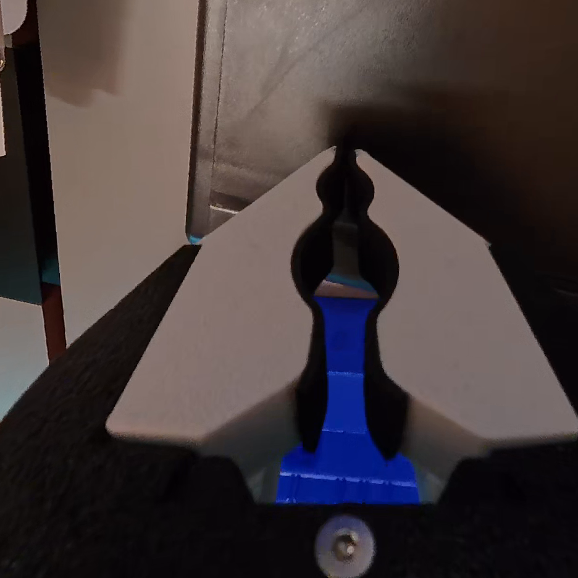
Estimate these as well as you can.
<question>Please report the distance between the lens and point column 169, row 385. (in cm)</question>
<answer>approximately 8 centimetres</answer>
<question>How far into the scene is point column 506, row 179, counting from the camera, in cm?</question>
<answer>approximately 14 centimetres</answer>
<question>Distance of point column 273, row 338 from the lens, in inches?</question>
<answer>approximately 3 inches</answer>
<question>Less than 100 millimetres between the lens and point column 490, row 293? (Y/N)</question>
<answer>Y</answer>
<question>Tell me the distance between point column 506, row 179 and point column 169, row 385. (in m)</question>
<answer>approximately 0.11 metres</answer>
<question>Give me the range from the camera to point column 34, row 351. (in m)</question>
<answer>approximately 0.58 metres</answer>
